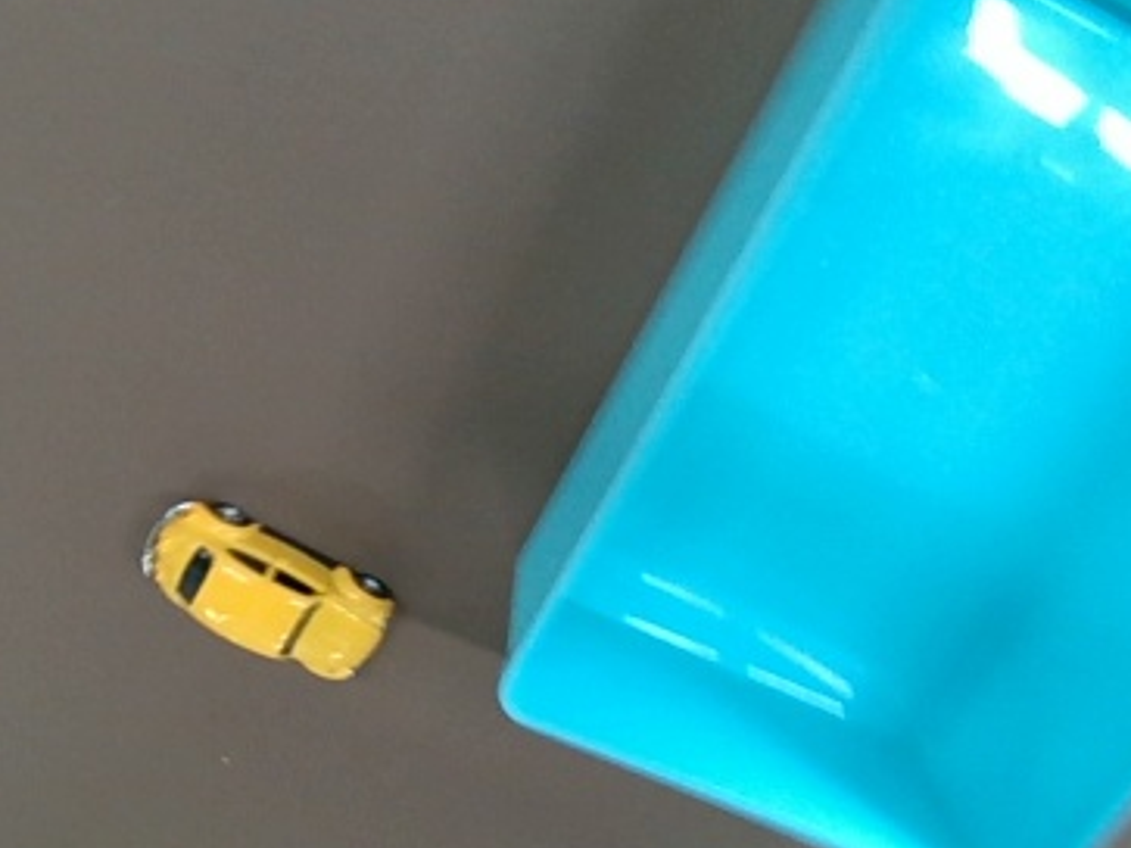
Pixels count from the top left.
Operator: Can you tell how far the empty bin at (958, 394) is from the camera? Reply in plain English.
Robot: 49.5cm, roughly.
Operator: Planning a pinch grasp on the car at (269, 587): how wide is it? Reply in plain English.
Robot: Something like 4.9cm.
Operator: Tell me the actual length of the car at (269, 587). Reply in plain English.
Robot: I'd say 11.0cm.
Operator: What is the direct line distance between the car at (269, 587) and the empty bin at (958, 394)? Reply in plain English.
Robot: ~29.6cm
